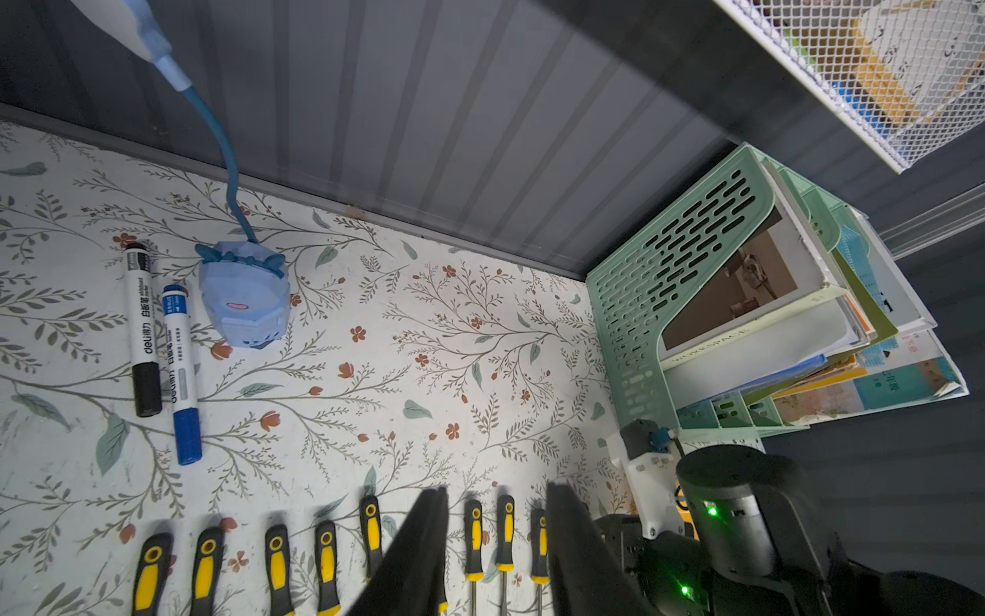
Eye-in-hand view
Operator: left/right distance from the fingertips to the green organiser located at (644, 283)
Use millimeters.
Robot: That's 210 millimeters right.
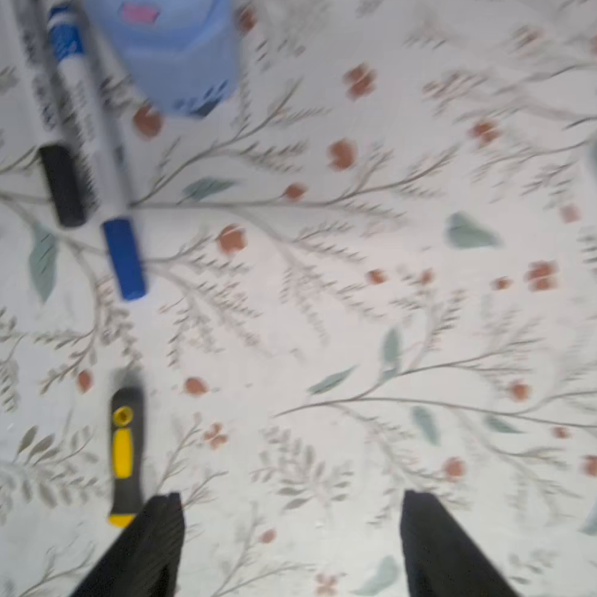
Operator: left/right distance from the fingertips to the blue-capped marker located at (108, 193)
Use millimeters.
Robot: That's 86 millimeters left.
